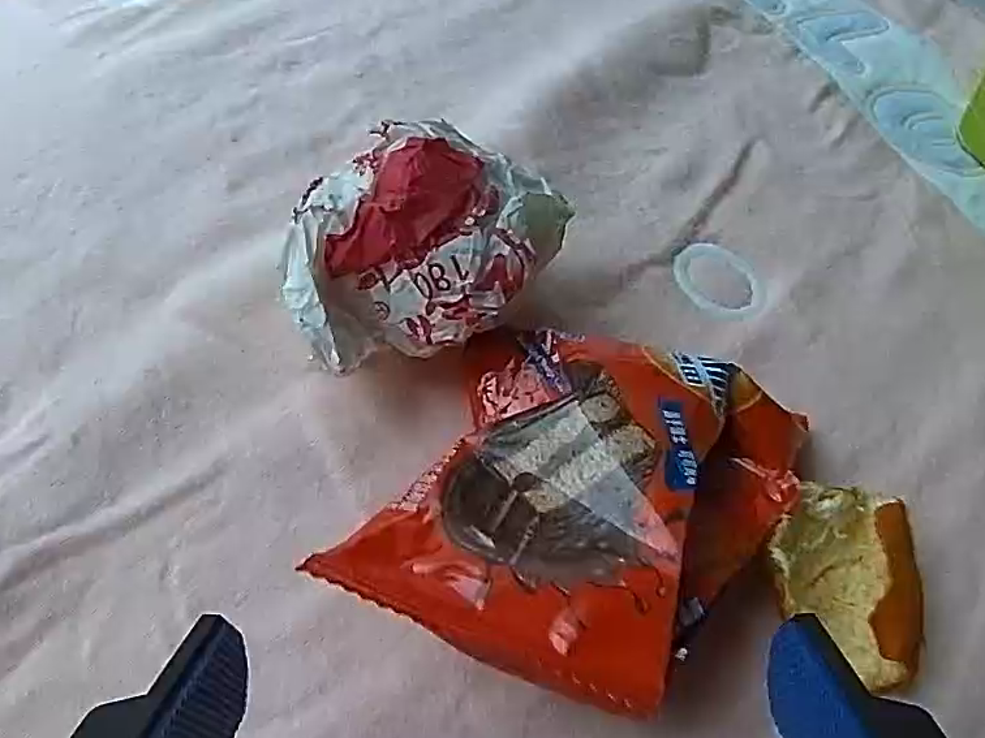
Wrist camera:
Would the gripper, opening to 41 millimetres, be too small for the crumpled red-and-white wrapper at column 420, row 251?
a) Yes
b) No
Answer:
a
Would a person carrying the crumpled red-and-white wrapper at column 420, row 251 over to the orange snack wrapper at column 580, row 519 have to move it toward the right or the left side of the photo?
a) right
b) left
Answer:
a
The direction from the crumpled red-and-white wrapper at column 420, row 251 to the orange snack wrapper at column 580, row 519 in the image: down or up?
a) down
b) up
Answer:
a
